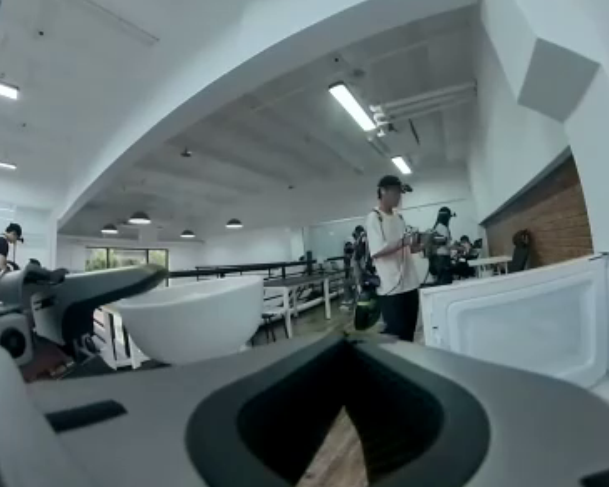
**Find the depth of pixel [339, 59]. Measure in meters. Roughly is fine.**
2.2 m

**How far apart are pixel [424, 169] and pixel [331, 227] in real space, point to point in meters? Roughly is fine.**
2.3 m

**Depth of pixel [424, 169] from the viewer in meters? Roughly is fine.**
4.6 m

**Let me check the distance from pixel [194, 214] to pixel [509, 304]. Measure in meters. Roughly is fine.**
5.7 m

